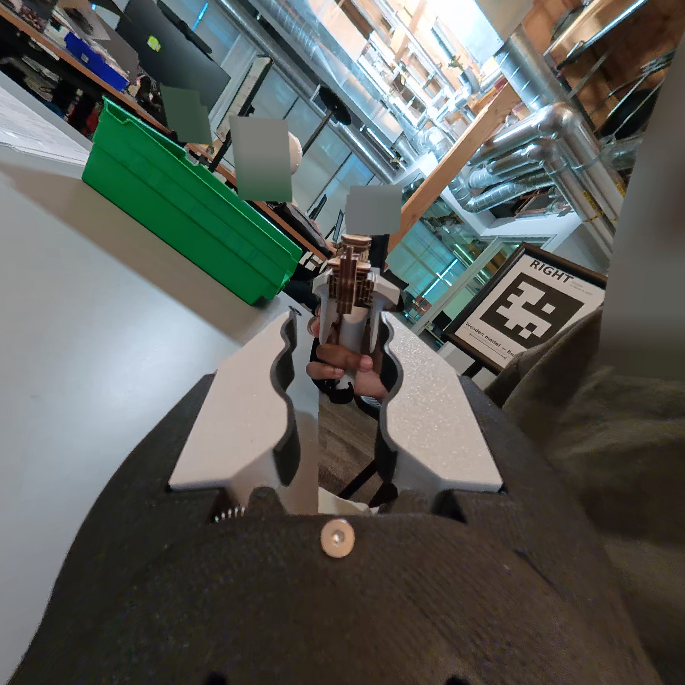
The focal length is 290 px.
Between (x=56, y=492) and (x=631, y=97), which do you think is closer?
(x=56, y=492)

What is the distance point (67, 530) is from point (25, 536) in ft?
0.038

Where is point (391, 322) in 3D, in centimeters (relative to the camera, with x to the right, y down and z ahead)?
(2.1, -0.9, 12.1)

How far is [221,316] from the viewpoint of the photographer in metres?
0.345

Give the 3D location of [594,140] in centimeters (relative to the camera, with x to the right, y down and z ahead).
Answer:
(172.2, -138.5, 196.7)

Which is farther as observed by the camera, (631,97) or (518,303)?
(631,97)

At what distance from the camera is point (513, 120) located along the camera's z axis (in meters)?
2.776

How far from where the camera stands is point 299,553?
4.8 cm

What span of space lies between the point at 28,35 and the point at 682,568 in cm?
295.1

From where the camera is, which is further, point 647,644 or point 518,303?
point 518,303

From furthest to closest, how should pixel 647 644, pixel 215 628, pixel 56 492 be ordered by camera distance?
pixel 647 644 > pixel 56 492 > pixel 215 628

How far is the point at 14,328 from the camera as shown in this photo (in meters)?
0.159

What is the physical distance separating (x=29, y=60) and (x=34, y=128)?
3135mm

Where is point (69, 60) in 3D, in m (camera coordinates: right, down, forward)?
(-1.587, -1.636, 1.667)

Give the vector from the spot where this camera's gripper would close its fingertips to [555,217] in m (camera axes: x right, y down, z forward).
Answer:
(2.282, -1.327, 2.929)

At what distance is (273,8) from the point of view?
397.1 centimetres

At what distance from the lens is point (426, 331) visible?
15.334ft

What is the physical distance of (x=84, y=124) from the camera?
2406 millimetres

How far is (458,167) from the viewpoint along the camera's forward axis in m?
2.631

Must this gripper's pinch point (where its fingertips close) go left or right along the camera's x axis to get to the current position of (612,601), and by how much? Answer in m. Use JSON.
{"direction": "right", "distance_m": 0.044}

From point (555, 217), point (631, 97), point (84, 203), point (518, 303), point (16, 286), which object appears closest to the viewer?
point (16, 286)

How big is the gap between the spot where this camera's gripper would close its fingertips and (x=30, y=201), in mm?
324

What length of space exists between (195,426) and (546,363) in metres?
0.358

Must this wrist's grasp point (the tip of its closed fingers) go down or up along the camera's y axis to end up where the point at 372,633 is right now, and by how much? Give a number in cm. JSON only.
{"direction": "down", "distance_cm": 5.5}

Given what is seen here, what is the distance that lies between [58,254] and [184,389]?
156mm

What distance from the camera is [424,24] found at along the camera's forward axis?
3.249m

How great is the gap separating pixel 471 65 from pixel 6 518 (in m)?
3.412
